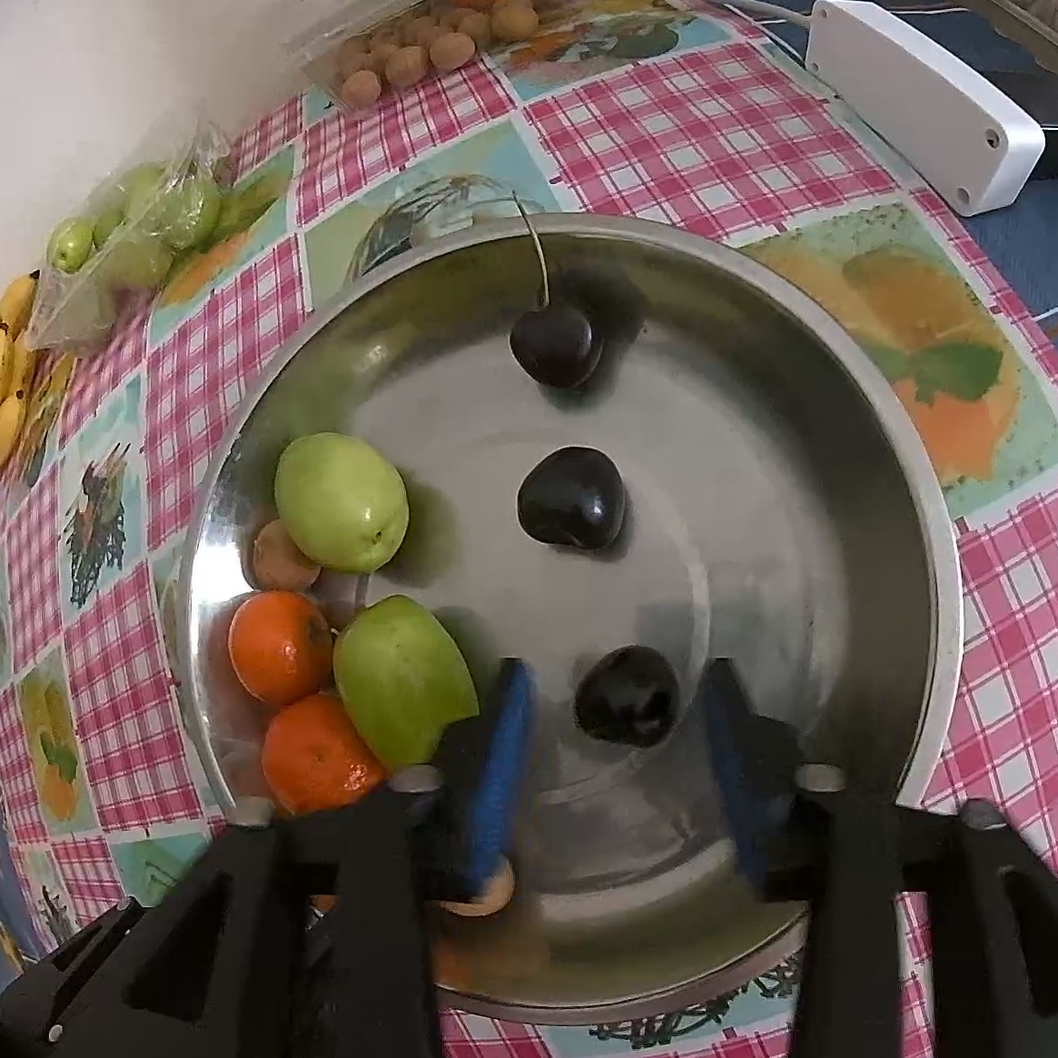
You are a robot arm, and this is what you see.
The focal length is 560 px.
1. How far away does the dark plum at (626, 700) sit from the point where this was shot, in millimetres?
126
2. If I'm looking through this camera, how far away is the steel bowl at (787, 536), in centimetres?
15
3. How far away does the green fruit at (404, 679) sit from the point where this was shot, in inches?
5
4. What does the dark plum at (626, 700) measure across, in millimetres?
24
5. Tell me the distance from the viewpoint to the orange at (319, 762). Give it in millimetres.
128
